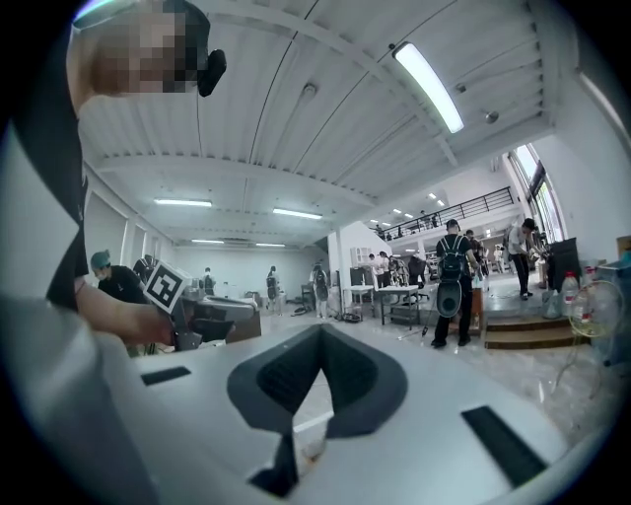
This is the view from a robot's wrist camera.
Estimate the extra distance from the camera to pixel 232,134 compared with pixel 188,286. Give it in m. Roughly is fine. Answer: 1.2
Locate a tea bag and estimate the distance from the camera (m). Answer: not in the image
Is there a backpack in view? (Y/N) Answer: Y
